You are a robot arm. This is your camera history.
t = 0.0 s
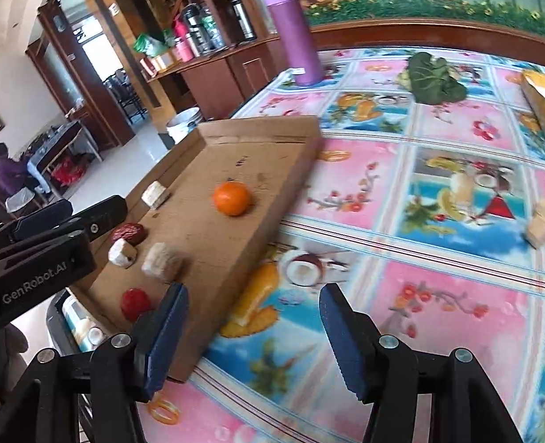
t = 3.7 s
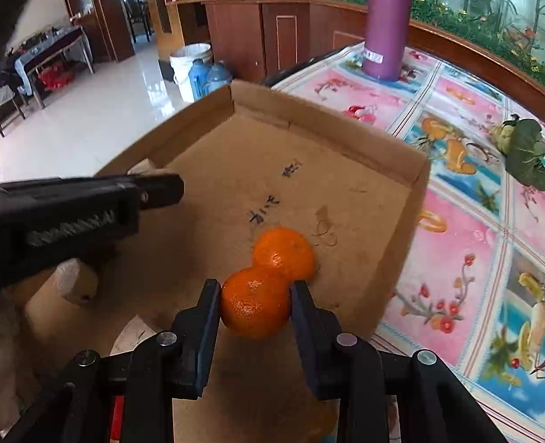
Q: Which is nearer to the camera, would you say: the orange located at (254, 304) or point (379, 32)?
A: orange located at (254, 304)
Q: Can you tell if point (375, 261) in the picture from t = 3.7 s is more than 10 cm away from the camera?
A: Yes.
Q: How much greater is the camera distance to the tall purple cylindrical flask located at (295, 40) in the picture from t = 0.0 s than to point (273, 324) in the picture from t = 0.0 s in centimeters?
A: 22.9
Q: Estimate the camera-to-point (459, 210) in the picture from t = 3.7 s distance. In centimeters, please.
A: 19.6
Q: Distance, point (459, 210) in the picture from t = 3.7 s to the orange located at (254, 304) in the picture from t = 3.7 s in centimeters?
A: 19.8
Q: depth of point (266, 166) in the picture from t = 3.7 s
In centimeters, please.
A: 22.0
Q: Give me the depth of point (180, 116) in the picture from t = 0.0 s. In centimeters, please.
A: 192.9
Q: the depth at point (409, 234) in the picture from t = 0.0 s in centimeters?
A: 19.9
